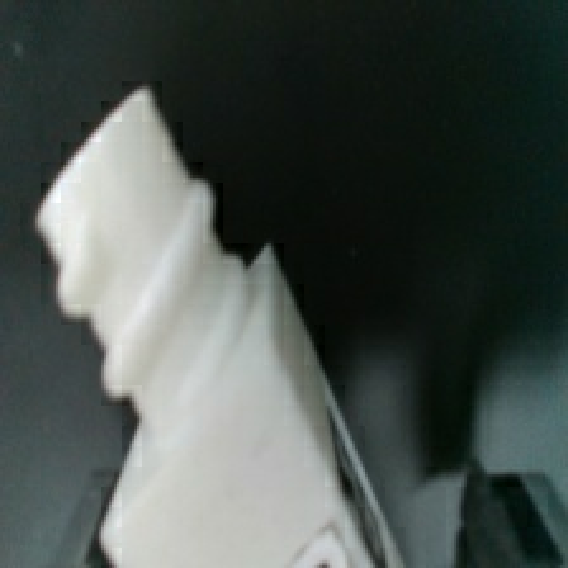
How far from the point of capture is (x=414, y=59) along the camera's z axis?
0.080 m

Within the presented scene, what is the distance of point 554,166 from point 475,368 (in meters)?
0.029

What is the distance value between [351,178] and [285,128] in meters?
0.015

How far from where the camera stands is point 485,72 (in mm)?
81

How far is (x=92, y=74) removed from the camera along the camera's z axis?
0.250 ft

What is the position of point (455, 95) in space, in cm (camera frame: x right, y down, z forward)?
(3.4, -2.1, 8.1)

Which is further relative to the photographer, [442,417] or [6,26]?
[442,417]

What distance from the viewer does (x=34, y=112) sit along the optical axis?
0.248 feet

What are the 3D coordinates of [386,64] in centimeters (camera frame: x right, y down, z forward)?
(2.0, -2.4, 8.0)

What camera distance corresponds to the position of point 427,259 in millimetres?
87

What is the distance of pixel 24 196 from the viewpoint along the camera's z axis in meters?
0.078

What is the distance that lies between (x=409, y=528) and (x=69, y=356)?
81 mm

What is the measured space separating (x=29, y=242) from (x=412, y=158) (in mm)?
78

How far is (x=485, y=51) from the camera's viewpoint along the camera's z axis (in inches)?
3.16

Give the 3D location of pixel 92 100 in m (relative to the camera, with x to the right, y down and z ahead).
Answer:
(-0.037, -0.019, 0.077)

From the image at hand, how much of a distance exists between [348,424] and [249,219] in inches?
1.39

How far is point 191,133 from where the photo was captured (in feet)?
0.258

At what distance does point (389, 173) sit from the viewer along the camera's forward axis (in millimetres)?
83

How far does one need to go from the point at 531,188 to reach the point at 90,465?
102 mm
